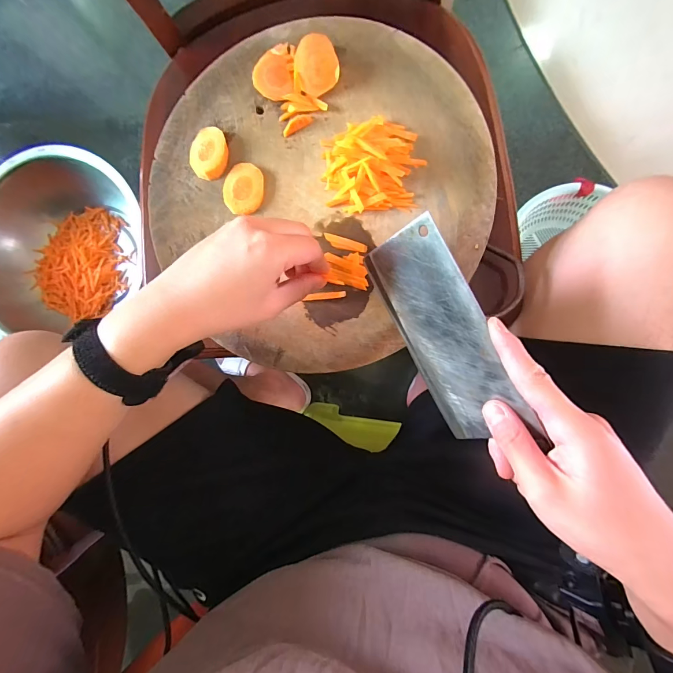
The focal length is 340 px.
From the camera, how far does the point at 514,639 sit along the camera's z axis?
23.0 cm

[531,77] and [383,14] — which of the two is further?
[531,77]

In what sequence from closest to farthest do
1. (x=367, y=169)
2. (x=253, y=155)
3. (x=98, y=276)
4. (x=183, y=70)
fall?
(x=367, y=169), (x=253, y=155), (x=183, y=70), (x=98, y=276)

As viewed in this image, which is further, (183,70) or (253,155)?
(183,70)

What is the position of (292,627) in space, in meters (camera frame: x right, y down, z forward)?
(-0.035, 0.227, 0.265)

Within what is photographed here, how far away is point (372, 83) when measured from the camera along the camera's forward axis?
1.082 ft

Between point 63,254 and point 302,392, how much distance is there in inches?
21.99

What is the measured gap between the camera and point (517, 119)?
30.89 inches

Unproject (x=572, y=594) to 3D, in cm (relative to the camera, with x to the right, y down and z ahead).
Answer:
(18.6, 20.3, 26.8)

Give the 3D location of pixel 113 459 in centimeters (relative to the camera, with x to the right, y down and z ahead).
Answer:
(-21.4, 11.8, 32.5)

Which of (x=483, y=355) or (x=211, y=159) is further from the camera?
(x=211, y=159)

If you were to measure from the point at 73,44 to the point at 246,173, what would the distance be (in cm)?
108.9

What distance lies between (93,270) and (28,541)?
54.5cm

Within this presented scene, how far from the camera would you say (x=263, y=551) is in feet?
1.41

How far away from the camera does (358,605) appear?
0.887 feet

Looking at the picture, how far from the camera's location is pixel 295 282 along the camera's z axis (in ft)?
0.95

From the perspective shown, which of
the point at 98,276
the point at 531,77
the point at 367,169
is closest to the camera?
the point at 367,169

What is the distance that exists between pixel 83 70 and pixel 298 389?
3.517ft

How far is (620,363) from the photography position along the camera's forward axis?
15.88 inches

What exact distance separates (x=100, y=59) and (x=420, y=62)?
3.570 ft

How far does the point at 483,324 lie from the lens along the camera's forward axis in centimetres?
24.3

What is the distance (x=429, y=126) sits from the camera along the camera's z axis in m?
0.32

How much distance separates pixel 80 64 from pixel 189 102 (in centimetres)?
95.3
